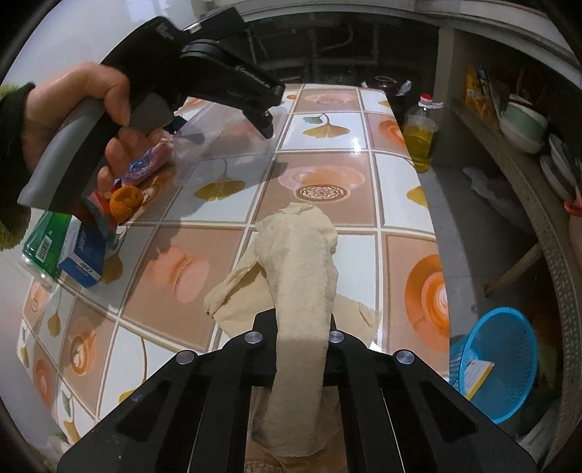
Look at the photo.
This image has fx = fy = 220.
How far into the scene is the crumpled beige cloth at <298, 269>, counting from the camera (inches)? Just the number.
3.8
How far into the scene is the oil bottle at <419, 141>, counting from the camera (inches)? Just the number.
29.6
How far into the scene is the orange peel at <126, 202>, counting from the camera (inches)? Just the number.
7.5
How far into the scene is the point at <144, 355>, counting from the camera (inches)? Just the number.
4.5
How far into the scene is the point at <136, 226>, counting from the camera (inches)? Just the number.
7.5
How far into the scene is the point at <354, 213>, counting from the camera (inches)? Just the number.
6.3
